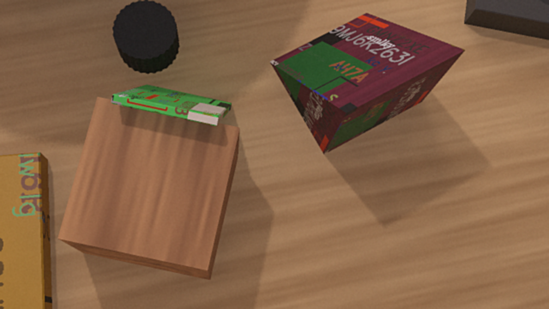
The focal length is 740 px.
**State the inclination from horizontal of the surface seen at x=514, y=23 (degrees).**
90

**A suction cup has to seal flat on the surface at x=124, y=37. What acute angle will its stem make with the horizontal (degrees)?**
90

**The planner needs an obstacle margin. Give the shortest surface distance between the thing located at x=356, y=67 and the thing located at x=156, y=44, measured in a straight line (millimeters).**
46

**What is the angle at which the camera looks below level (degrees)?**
76

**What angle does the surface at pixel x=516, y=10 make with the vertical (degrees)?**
90

